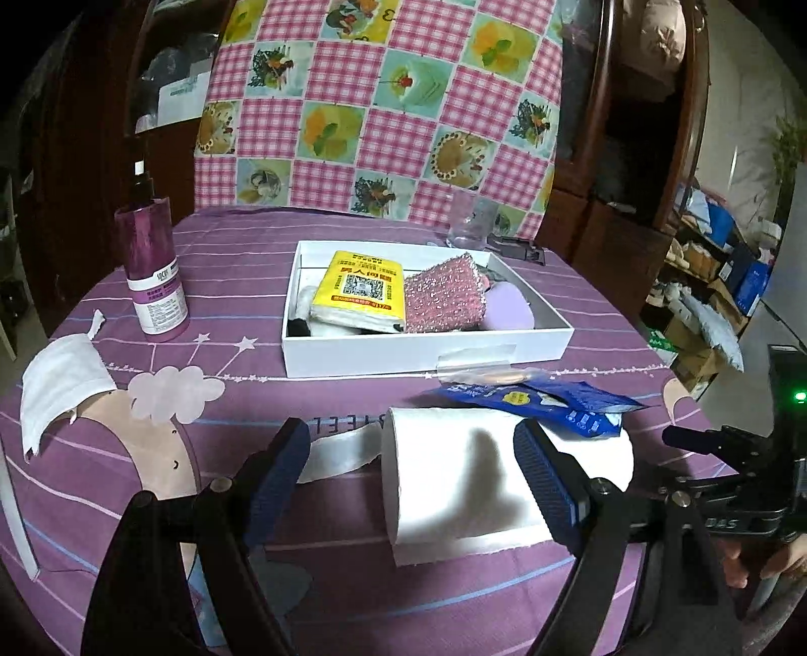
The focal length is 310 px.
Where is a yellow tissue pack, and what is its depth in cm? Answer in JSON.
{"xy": [359, 292], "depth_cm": 23.0}
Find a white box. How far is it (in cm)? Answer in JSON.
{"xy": [418, 351], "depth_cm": 24.1}
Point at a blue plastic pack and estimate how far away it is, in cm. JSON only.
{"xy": [517, 399], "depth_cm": 16.8}
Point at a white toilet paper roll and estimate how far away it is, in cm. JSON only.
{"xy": [458, 495], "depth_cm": 11.8}
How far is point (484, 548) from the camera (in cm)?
12.8
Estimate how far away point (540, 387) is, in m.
0.19
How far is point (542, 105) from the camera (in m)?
0.42
